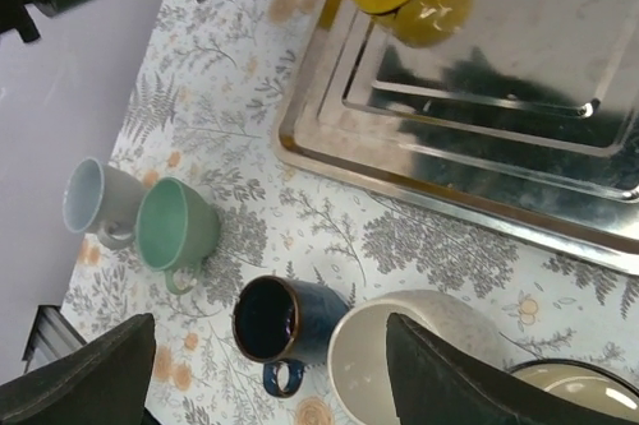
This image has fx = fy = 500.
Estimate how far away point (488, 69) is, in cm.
36.0
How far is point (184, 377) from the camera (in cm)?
53.3
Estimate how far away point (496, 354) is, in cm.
29.5
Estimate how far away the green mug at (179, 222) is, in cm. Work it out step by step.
Physical size ≈ 8.8 cm
Edge pixels: (152, 270), (196, 193)
Size in pixels = √((196 - 152)² + (270 - 193)²) = 89 px
Distance from the camera = focal length · physical size / size in pixels = 500 · 8.8 / 89 = 49.4 cm
